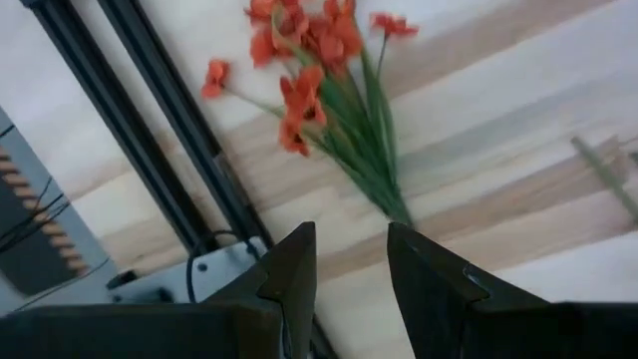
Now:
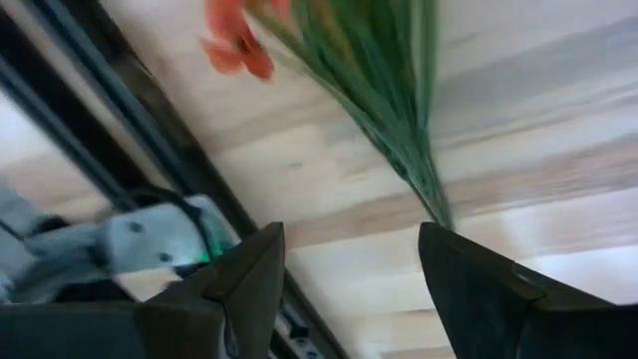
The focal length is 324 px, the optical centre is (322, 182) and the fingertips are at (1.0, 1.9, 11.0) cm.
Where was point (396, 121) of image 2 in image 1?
[378, 180]
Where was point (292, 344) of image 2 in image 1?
out of view
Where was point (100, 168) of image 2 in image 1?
[186, 223]
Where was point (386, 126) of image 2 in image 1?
[373, 182]
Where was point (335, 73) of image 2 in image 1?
[342, 156]
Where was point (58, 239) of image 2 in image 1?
[134, 287]
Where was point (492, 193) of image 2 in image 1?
[441, 227]
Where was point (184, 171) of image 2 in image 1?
[247, 222]
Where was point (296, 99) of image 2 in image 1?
[321, 171]
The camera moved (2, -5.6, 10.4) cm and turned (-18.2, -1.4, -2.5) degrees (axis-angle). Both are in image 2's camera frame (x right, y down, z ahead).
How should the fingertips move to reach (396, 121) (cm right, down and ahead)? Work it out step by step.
Match in image 1: (378, 180)
Lens distortion: small
With the camera's turn undone = (378, 180) rotated by (18.2, 1.4, 2.5) degrees = (392, 76)
Parallax in y = 76 - 121 = -45 px
Pixels from centre = 76 - 182 = -106 px
Depth = (focal length × move down - pixels from centre × move ahead) / parallax = (324 × (-5.6) - (-106) × 10.4) / (-45) = (-1814.4 - (-1102.4)) / (-45) = -712 / (-45) = 15.8 cm
Right of the camera = (x - centre x) × depth / focal length = (396 - 322) × 15.8 / 324 = 3.6 cm
Down from the camera = (y - centre y) × depth / focal length = (121 - 182) × 15.8 / 324 = -3.0 cm
From the fingertips = (right, down, depth) - fingertips = (3.6, -3.0, 15.8) - (1.0, 1.9, 11.0) = (2.6, -4.9, 4.8) cm
If I closed now, would that point be between the fingertips? no
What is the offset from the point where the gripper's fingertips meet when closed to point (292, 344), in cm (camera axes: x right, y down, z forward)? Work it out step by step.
Match in image 1: out of view, so can't triangulate
Depth by eye ≈ 28.3 cm
Right of the camera ≈ -2.6 cm
Down from the camera ≈ 14.3 cm
From the fingertips = (right, down, depth) - fingertips = (-2.6, 14.3, 28.3) - (1.0, 1.9, 11.0) = (-3.6, 12.4, 17.3) cm
If I closed now, would that point be between the fingertips? no
